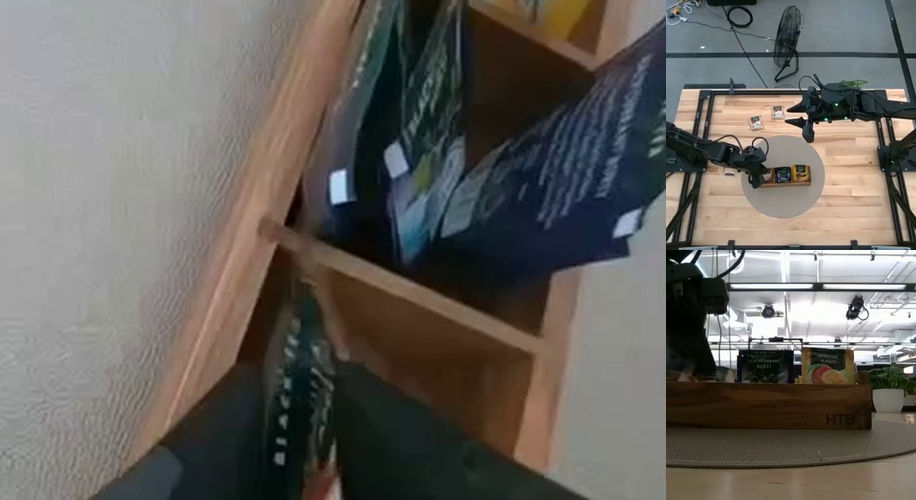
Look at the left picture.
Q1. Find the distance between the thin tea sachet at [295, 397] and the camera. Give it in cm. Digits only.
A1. 11.2

